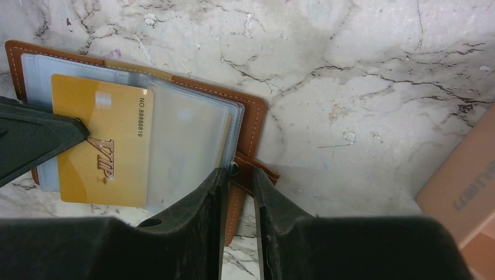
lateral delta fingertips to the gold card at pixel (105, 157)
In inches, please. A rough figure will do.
left by 3in
